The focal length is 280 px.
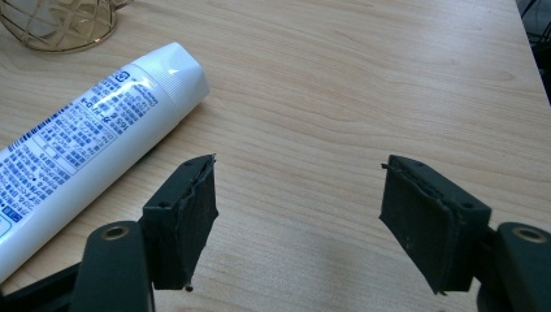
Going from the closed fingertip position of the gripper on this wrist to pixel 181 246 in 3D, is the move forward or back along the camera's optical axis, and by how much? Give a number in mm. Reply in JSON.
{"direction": "back", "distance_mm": 44}

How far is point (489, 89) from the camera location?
0.665ft

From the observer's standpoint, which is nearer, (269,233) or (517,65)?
(269,233)

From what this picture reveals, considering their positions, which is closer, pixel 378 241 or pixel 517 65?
pixel 378 241

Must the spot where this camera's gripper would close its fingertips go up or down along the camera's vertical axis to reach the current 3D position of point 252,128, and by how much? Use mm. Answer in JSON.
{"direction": "up", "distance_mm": 23}

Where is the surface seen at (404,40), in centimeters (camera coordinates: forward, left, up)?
(23.2, -10.7, 9.5)

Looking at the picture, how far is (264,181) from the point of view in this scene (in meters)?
0.149

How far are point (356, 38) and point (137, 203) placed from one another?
202 millimetres

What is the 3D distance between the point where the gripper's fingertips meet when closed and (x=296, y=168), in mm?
42

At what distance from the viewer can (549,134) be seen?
0.179 meters

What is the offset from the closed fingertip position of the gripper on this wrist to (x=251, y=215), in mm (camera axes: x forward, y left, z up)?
(25, 20, -22)

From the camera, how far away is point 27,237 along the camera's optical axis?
0.366 feet

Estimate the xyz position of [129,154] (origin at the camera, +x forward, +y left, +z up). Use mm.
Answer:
(134, 69, 1)

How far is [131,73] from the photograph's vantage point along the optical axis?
0.442 feet

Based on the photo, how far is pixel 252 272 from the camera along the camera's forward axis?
0.402 feet

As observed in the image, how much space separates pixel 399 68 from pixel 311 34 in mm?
74

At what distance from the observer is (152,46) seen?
0.210 metres

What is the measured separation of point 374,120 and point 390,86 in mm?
38

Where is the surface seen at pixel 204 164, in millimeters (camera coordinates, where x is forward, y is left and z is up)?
(90, 22, -3)

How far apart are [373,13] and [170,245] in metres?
0.265

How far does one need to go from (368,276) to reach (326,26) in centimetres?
19.8

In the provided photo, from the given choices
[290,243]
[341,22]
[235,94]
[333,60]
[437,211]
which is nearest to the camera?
[437,211]

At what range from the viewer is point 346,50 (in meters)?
0.220

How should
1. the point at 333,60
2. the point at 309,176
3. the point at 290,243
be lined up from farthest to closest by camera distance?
the point at 333,60 > the point at 309,176 > the point at 290,243

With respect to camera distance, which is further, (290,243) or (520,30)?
(520,30)

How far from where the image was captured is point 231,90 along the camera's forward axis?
18.7 cm

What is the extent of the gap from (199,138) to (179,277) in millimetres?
103
